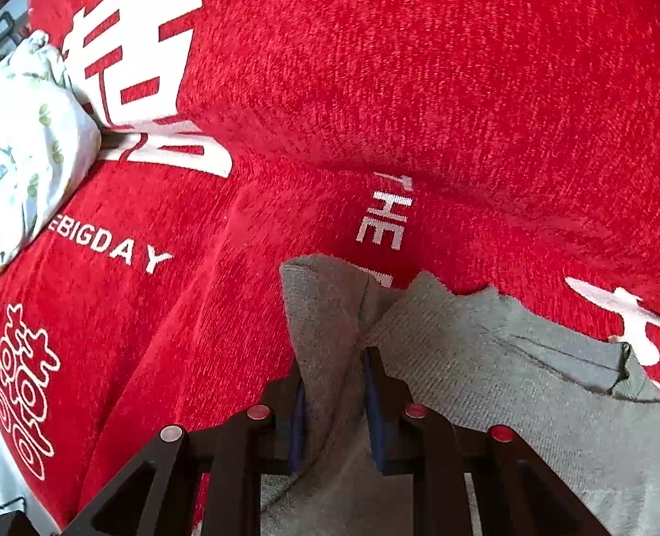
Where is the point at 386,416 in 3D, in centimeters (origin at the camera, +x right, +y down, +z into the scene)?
(1.6, 4.3, 7.5)

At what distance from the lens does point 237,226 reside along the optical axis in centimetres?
24.2

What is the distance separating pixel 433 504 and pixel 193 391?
17.0 centimetres

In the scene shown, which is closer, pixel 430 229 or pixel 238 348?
pixel 238 348

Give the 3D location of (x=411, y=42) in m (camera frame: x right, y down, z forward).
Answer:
(0.039, -0.113, 0.107)

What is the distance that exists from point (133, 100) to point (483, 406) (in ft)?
1.338

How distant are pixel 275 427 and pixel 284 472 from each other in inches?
0.56

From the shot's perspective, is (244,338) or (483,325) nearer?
(483,325)

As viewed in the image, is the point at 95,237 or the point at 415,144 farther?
the point at 95,237

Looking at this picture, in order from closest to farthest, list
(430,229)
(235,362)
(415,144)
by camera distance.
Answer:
1. (415,144)
2. (235,362)
3. (430,229)

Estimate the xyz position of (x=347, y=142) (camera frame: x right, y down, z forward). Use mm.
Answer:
(11, -80, 173)

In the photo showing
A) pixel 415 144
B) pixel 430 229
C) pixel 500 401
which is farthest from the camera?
pixel 430 229

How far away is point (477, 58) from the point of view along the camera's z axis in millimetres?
97

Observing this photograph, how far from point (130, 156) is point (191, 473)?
394 mm

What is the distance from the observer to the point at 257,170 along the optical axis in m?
0.277

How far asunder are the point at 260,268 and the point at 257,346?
59 millimetres

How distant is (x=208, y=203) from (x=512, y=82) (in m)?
0.269

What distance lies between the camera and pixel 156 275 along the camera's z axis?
8.90 inches

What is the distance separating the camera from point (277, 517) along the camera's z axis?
0.087 m

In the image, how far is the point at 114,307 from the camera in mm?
209

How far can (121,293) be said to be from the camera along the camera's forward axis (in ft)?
0.702

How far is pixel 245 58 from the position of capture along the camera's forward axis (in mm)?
155

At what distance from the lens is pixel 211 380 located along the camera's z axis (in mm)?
168
